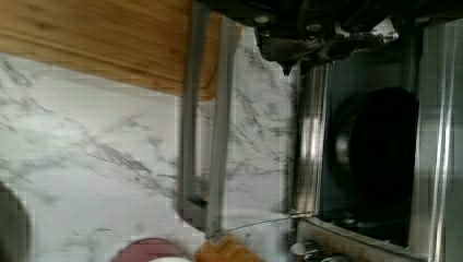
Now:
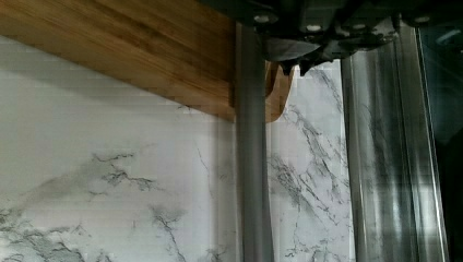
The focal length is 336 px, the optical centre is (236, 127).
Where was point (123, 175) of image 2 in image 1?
[137, 123]
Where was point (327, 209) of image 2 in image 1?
[252, 143]
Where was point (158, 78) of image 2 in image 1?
[149, 84]
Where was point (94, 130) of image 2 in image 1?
[124, 105]
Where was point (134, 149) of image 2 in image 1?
[141, 112]
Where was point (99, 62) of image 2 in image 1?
[125, 79]
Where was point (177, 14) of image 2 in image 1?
[158, 54]
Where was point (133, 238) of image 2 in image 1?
[141, 148]
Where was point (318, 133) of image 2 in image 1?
[252, 101]
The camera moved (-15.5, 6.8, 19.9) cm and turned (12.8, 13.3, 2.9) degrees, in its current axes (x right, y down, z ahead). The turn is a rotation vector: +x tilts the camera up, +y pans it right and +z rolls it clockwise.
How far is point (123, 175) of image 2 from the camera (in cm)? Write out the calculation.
Same point in image 1: (137, 123)
Lens distortion: small
Without the rotation = (137, 123) rotated by (-12.8, -13.3, -2.9) degrees = (42, 211)
Shift in x = 42 - 123 = -81 px
Pixels from centre = 42 - 236 = -194 px
Depth = (focal length * move right - pixels from centre * move ahead) / shift = (336 * (-15.5) - (-194) * 19.9) / (-81) = (-5208 - (-3860.6)) / (-81) = -1347.4 / (-81) = 16.6 cm
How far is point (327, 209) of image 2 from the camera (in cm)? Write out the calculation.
Same point in image 1: (252, 143)
Lens distortion: small
Without the rotation = (252, 143) rotated by (-12.8, -13.3, -2.9) degrees = (175, 223)
Shift in x = 175 - 327 = -152 px
Pixels from centre = 175 - 236 = -61 px
Depth = (focal length * move right - pixels from centre * move ahead) / shift = (336 * (-15.5) - (-61) * 19.9) / (-152) = (-5208 - (-1213.9)) / (-152) = -3994.1 / (-152) = 26.3 cm
